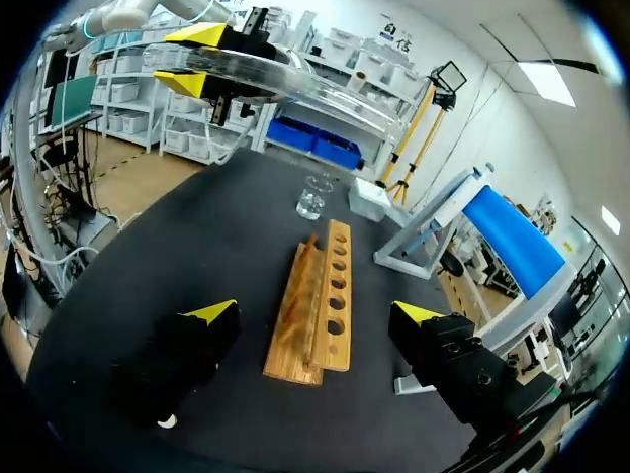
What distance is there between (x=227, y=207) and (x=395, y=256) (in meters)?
0.410

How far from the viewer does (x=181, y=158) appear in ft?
6.426

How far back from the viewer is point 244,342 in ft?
0.745

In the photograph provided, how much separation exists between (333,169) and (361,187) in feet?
5.512

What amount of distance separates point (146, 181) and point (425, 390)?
88.03 inches

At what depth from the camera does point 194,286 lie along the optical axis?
10.06 inches

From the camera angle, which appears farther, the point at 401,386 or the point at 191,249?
the point at 191,249

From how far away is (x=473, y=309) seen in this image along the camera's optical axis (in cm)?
178.4

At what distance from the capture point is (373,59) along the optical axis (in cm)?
127.1

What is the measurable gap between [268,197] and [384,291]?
33.8 cm

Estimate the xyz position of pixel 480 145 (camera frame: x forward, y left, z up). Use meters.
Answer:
(1.934, -2.136, 1.153)

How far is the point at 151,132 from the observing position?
1.712m

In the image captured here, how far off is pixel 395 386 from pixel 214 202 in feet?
1.529

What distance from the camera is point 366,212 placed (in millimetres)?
602

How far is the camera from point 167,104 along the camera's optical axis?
150.9 cm

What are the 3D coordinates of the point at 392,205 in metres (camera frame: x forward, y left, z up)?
(0.720, -0.277, 0.109)

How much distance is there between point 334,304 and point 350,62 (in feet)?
6.738

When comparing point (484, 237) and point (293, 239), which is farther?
point (293, 239)

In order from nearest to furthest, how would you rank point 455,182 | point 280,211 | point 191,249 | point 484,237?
1. point 484,237
2. point 191,249
3. point 455,182
4. point 280,211

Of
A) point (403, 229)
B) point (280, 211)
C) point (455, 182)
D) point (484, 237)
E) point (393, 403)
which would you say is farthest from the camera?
point (280, 211)

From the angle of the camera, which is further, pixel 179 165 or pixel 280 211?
pixel 179 165

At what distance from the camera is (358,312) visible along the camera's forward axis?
0.328 metres

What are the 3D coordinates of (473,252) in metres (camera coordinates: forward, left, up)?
(2.306, -2.149, -0.233)
